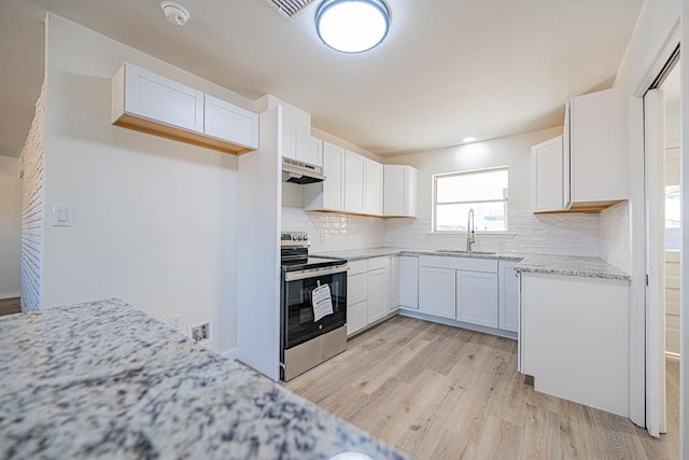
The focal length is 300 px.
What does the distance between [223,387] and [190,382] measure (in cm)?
6

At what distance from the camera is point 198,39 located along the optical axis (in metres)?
1.94

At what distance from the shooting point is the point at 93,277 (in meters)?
1.86

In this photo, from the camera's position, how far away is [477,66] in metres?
2.25

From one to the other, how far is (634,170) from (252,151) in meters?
2.70

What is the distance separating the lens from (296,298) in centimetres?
239

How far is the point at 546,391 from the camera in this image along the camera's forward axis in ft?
6.97

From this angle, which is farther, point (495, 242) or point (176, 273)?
point (495, 242)

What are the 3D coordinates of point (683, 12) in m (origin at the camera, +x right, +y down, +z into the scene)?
(1.24, -0.80, 1.08)

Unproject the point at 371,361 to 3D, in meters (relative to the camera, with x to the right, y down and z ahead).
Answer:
(0.25, 1.17, 2.64)

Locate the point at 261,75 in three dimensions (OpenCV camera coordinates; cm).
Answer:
(-68, -125, 239)

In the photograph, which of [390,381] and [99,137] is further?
[390,381]

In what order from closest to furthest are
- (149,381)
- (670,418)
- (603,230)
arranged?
(149,381), (670,418), (603,230)

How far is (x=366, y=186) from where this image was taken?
152 inches

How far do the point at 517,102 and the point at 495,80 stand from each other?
0.56m

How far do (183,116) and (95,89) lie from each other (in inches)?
20.7

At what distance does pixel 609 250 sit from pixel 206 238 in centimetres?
350

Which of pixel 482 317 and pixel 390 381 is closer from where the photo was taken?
pixel 390 381

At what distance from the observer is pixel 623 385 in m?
1.87

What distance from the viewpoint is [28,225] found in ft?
9.95

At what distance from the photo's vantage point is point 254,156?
8.20 feet

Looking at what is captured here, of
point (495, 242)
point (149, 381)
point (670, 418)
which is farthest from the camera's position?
point (495, 242)

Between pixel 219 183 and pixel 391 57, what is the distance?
1693 mm
